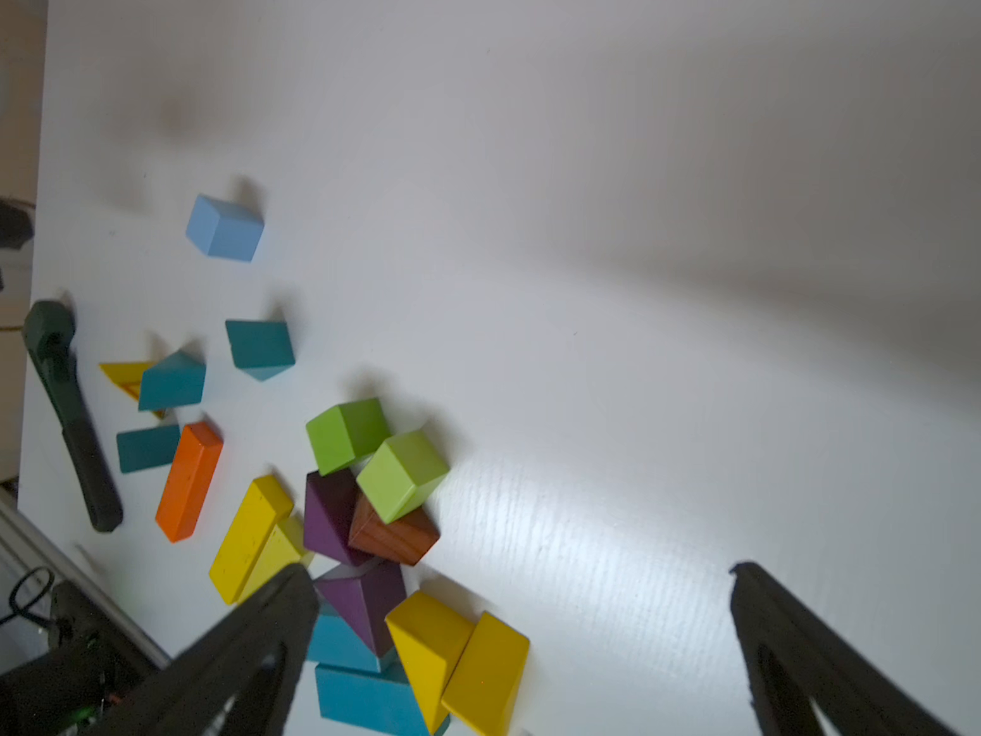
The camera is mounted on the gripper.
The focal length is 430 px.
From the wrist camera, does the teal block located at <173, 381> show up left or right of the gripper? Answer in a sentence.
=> The lateral correction needed for the teal block located at <173, 381> is to the left.
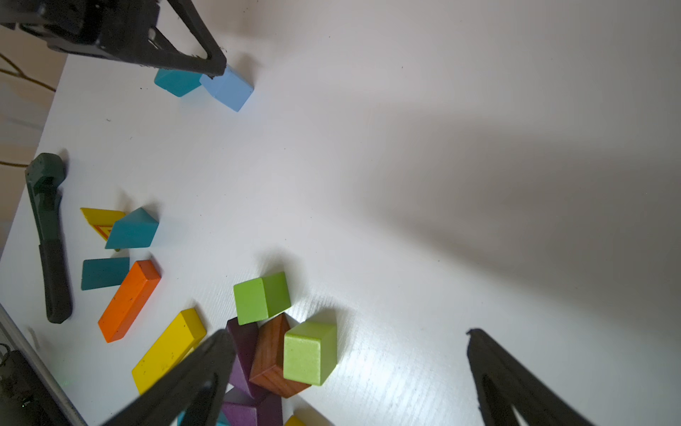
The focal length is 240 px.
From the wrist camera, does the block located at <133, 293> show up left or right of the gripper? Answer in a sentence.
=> The lateral correction needed for the block located at <133, 293> is to the left.
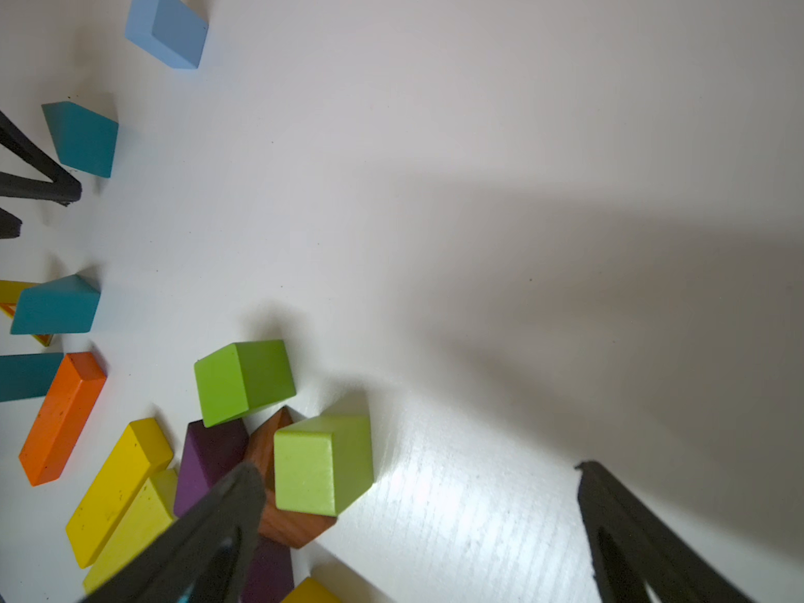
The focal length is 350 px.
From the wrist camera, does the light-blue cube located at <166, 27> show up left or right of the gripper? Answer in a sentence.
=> The lateral correction needed for the light-blue cube located at <166, 27> is to the left.
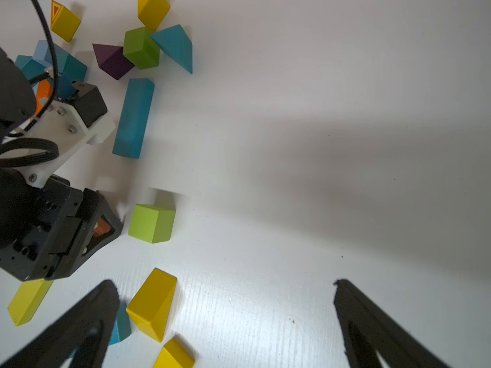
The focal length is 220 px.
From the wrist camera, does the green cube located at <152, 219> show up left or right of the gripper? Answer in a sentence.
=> The lateral correction needed for the green cube located at <152, 219> is to the left.
